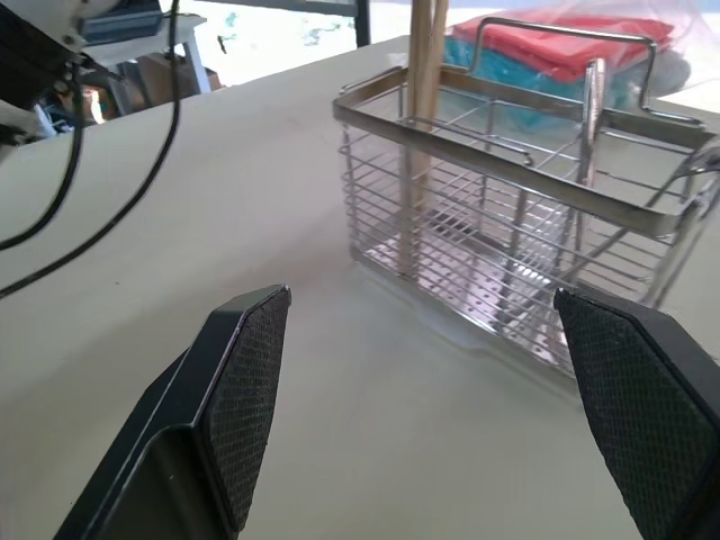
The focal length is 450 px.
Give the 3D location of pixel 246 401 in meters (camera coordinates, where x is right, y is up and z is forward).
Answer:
(-0.017, -0.021, 0.072)

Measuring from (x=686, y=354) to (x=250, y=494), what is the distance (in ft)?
0.236

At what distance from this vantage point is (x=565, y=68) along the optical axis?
0.501 metres

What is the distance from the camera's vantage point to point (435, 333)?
0.312 m

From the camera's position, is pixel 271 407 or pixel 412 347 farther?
pixel 412 347

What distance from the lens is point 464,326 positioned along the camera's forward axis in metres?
0.313

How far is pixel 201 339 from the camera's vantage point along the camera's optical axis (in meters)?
0.071

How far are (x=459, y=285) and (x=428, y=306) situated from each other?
30 mm

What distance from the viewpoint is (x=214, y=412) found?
0.060 meters

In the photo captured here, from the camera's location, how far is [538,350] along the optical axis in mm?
285

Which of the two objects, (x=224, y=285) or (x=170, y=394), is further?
(x=224, y=285)

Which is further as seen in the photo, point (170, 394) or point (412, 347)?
point (412, 347)

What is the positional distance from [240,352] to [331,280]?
29.2 centimetres

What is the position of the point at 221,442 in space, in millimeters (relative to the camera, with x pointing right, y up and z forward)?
(-19, -24, 62)

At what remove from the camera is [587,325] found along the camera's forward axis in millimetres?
87

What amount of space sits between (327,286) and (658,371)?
0.301 m

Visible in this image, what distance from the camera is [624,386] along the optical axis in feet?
0.242

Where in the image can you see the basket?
(518, 224)
